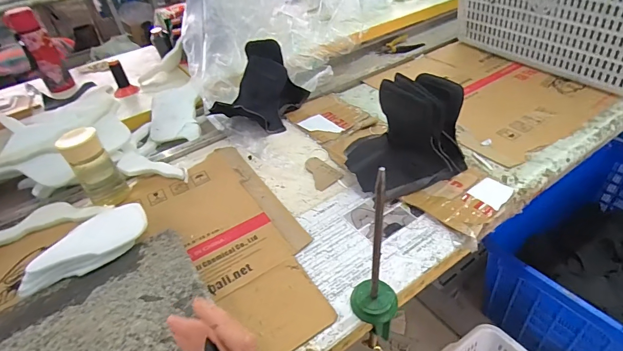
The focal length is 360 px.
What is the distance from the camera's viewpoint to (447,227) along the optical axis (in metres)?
0.581

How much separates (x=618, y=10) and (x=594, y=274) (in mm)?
823

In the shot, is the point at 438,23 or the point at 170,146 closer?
the point at 170,146

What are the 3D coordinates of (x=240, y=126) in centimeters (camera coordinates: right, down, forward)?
(-16.7, -11.7, 85.5)

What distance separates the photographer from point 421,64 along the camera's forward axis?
1.061 metres

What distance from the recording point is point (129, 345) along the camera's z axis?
0.455 m

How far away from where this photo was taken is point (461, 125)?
2.639 ft

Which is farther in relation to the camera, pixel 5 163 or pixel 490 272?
pixel 490 272

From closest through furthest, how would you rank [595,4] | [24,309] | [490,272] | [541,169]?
[24,309] < [541,169] < [595,4] < [490,272]

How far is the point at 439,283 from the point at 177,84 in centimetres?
112.3

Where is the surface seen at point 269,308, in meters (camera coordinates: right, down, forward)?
(-0.059, 0.185, 0.505)

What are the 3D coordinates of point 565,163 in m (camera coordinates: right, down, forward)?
(0.486, -0.023, 0.692)

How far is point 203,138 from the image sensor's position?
33.33 inches

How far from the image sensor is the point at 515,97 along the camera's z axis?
888mm

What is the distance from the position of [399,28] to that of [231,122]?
79.7cm

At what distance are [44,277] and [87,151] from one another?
223 millimetres

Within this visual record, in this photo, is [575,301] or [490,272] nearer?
[575,301]

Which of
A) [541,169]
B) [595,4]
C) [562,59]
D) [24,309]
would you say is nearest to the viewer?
[24,309]

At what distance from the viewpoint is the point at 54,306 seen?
50.7cm

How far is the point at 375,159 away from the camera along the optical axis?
0.672 metres

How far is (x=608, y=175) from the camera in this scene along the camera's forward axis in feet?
4.389

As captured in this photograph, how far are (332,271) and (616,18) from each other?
0.818m

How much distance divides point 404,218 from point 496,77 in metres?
0.602
